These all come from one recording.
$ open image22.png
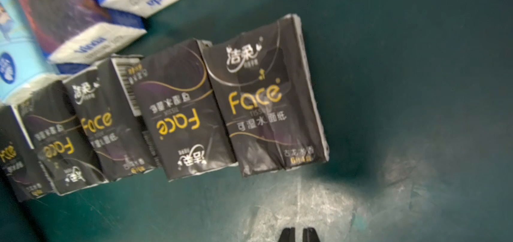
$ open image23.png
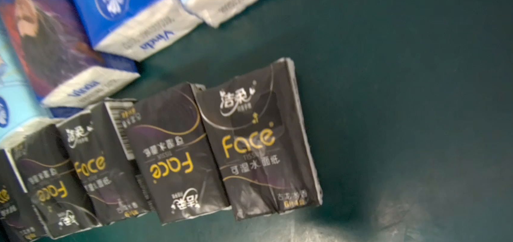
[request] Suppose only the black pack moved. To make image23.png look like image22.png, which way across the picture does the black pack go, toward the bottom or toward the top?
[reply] toward the top
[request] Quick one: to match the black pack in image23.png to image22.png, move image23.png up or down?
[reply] up
